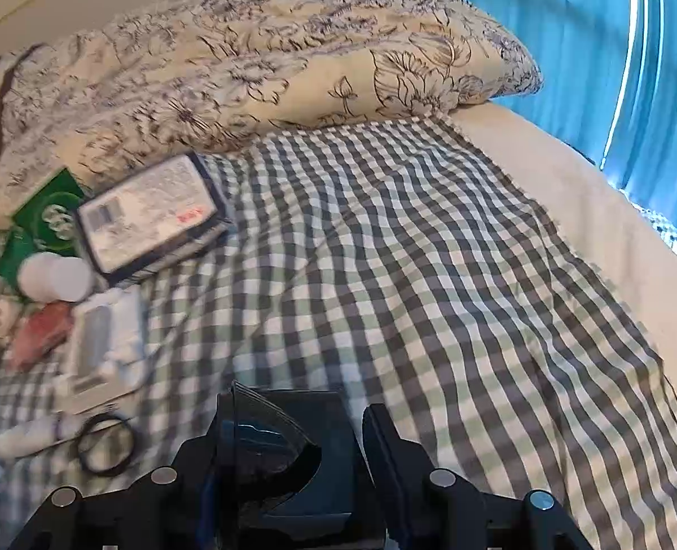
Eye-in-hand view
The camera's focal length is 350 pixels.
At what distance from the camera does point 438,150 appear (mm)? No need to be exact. 356
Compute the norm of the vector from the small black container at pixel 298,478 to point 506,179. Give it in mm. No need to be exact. 321
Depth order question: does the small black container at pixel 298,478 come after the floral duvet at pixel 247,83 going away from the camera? no
